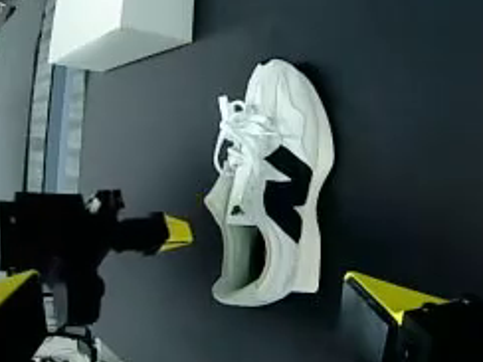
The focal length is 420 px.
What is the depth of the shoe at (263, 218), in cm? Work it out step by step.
Real size: about 27.9 cm
Edge pixels: (253, 305), (283, 61)
Size in pixels = sqrt((283 - 253)^2 + (305 - 61)^2) = 246 px
Distance from the camera = focal length * real size / size in pixels = 420 * 27.9 / 246 = 47.6 cm
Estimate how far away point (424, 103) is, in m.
0.374
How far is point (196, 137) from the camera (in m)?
0.678
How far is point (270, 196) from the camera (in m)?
0.504
